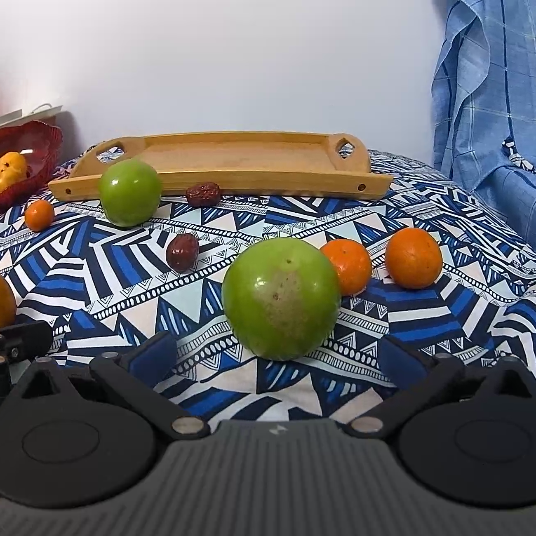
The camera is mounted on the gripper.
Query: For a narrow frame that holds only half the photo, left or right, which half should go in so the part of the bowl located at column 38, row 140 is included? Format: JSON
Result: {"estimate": "left"}
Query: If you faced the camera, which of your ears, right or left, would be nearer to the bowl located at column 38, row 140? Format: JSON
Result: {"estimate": "right"}
